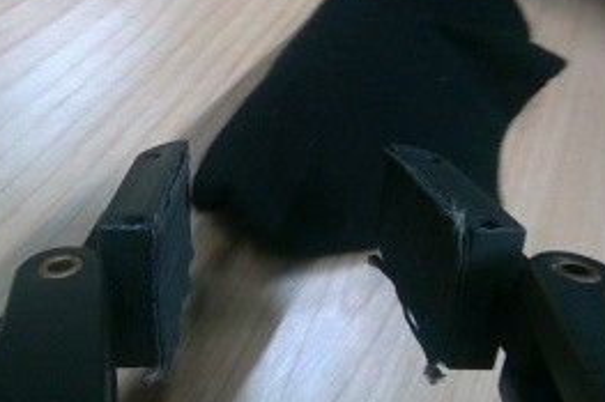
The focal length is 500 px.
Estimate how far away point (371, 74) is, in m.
0.165
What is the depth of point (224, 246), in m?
0.124
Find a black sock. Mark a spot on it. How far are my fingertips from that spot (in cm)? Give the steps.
Where the fingertips would meet: pixel (284, 201), depth ≈ 11.4 cm
Black sock: pixel (412, 67), depth ≈ 17.4 cm
Ahead = object depth − fingertip depth = 17.4 − 11.4 = 6.0 cm
Right of the fingertips ≈ 5.0 cm
Down from the fingertips ≈ -4.2 cm
Total distance = √(ahead² + right² + down²) = √(6.0² + 5.0² + (-4.2)²) = 8.9 cm
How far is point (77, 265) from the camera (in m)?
0.069
